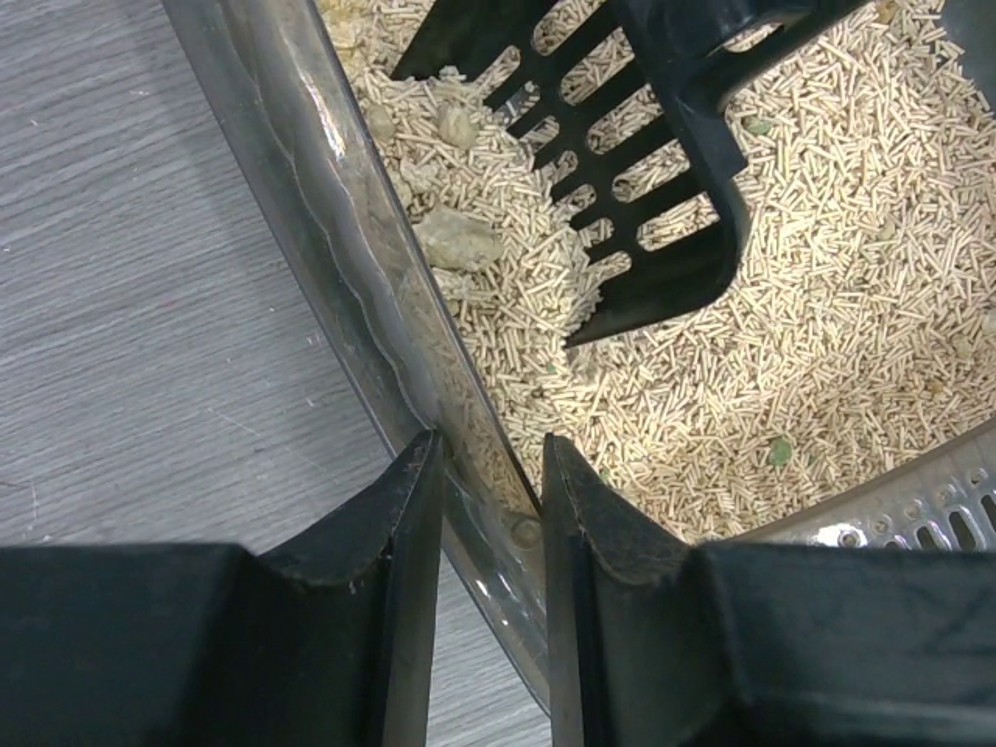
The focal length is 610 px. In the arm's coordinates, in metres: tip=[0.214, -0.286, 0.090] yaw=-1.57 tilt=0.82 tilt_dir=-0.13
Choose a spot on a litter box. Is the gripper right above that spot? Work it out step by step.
Litter box: at (260, 55)
Spot straight below the gripper: (490, 445)
Gap right in the picture ≈ -0.048 m
Gap up in the picture ≈ 0.080 m
Picture right, in the arm's axes = (cos(yaw), sin(yaw)) = (cos(-1.57), sin(-1.57)) = (0.001, -1.000)
Picture up, in the arm's axes = (-sin(yaw), cos(yaw)) = (1.000, 0.001)
Move = gap right · picture right + gap up · picture up = -0.048 · (0.001, -1.000) + 0.080 · (1.000, 0.001) = (0.080, 0.048) m
Target = tip + move = (0.214, -0.286) + (0.080, 0.048) = (0.294, -0.238) m
Length of the move = √(0.080² + 0.048²) = 0.093 m
Lined up (within 0.02 m)? 0.093 ≥ 0.02, so no
